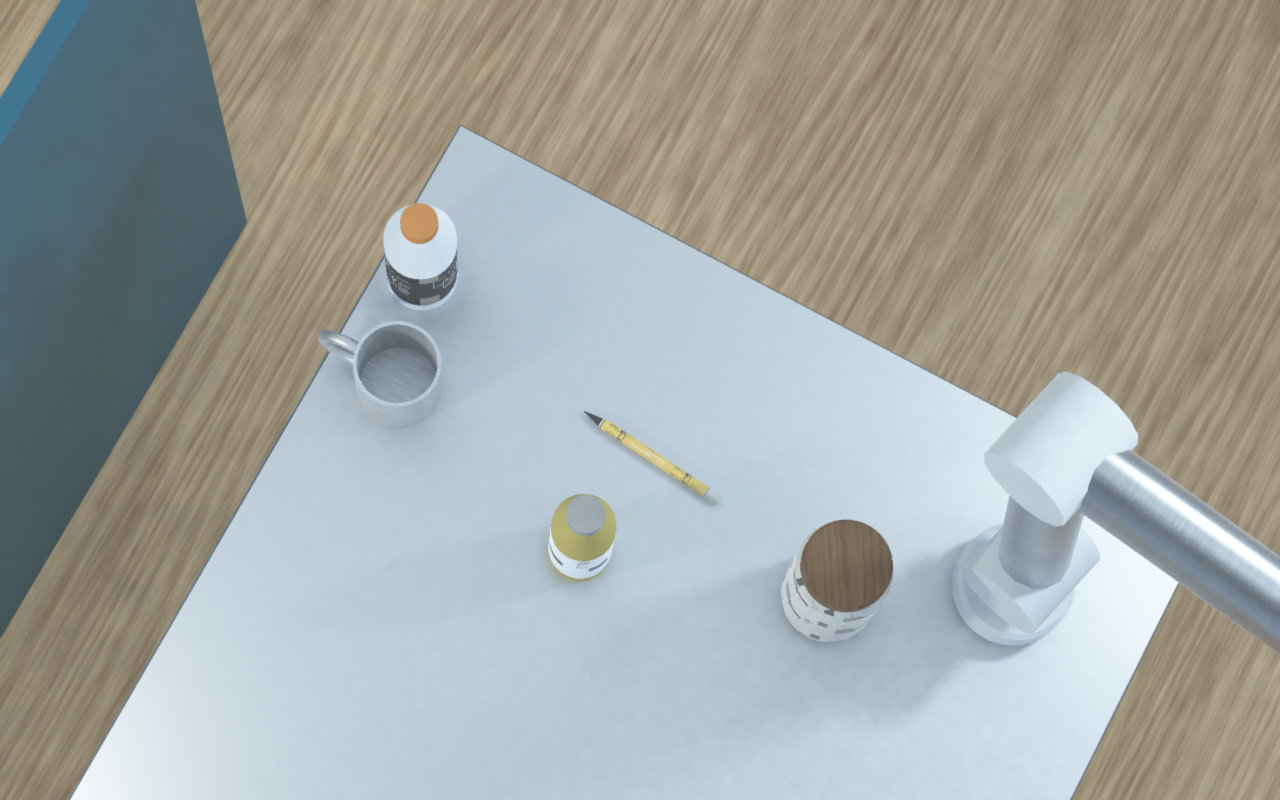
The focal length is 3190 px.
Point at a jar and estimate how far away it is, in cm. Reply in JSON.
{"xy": [837, 580], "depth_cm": 247.0}
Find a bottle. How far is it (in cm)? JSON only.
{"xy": [421, 256], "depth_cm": 253.0}
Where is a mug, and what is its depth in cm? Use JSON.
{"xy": [392, 371], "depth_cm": 263.4}
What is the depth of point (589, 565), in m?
2.538
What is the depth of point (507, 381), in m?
2.641
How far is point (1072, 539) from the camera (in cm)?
238.4
